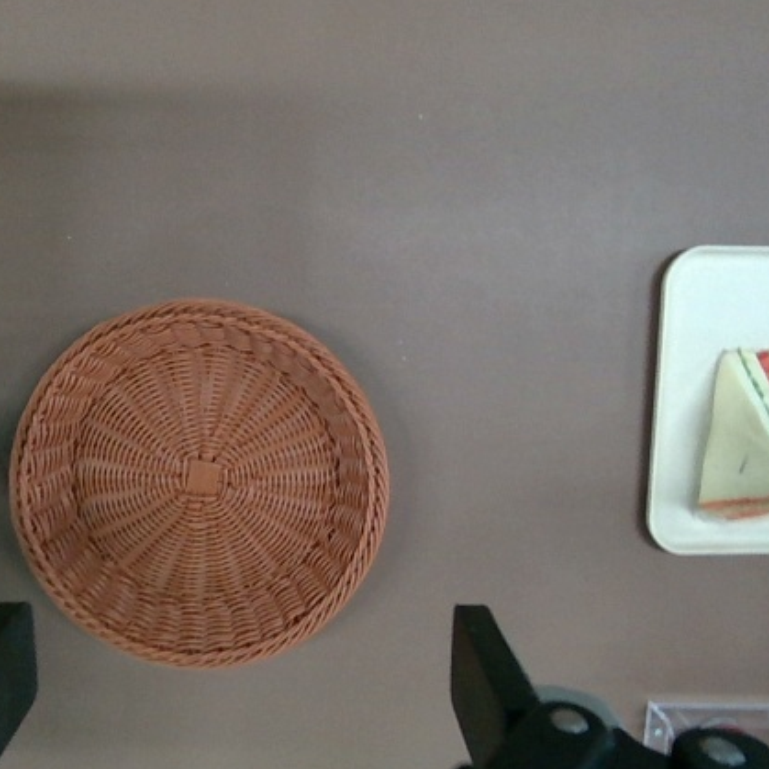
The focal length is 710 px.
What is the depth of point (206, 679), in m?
0.627
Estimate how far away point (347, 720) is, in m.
0.637
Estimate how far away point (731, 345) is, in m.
0.606
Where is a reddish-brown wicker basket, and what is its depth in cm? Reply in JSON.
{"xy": [200, 457], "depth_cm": 58.3}
